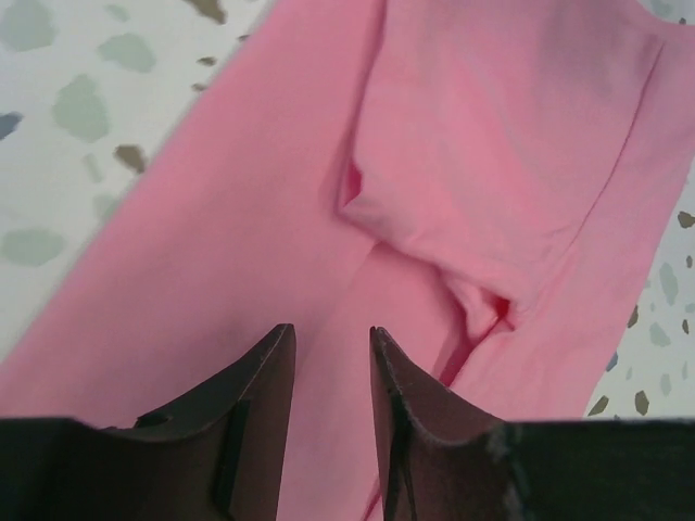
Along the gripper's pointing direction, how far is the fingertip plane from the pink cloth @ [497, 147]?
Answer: approx. 0.114 m
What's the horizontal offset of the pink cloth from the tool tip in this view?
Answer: right 0.085 m
